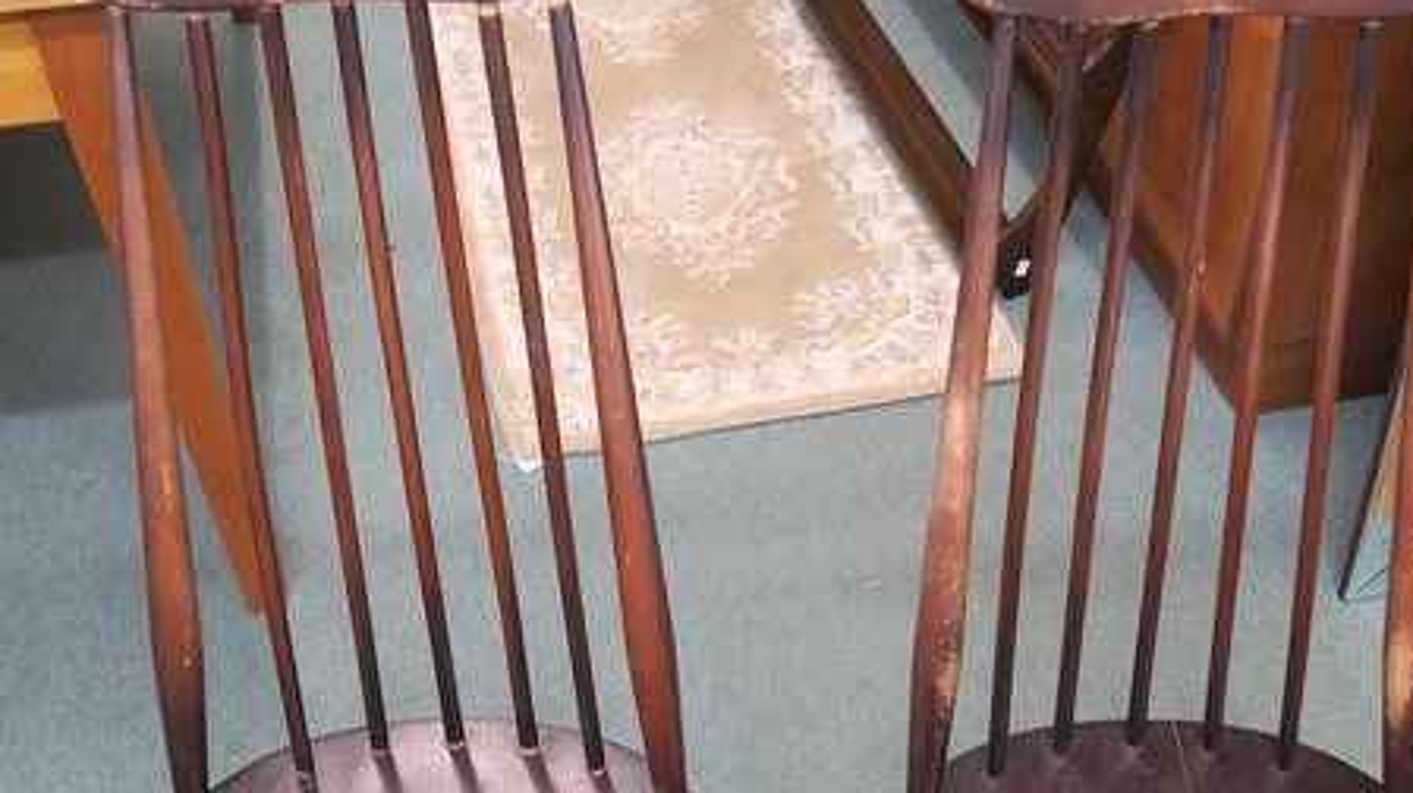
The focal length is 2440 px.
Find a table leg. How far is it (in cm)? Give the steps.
Location: (174, 262)
Opposite edges: (61, 11), (256, 608)
Apparent size = √((256 − 61)² + (608 − 11)²) = 628 px
Physical size ≈ 55.3 cm
Depth = focal length × physical size / apparent size = 2440 × 55.3 / 628 = 214.9 cm
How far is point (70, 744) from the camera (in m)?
2.318
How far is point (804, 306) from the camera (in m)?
2.886
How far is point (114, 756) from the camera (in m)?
2.306
